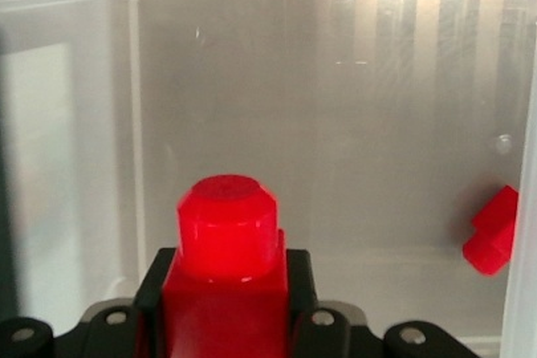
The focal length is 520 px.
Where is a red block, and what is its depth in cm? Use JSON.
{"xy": [226, 297], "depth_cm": 12.8}
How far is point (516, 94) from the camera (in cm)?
34.4
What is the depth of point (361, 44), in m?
0.329
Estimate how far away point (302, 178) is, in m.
0.346
